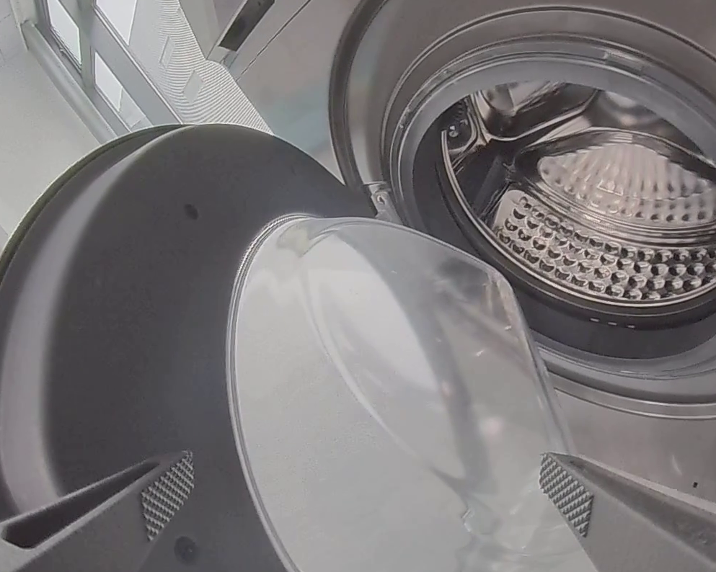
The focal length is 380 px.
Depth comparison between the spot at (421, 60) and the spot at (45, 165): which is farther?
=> spot at (45, 165)
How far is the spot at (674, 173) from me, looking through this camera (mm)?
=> 389
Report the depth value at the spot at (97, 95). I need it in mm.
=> 2812
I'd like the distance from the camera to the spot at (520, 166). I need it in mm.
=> 590
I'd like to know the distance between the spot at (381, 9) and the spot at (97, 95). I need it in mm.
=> 3906
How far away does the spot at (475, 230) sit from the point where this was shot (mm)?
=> 421
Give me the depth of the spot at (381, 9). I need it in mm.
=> 203
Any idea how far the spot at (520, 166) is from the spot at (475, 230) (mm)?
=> 261
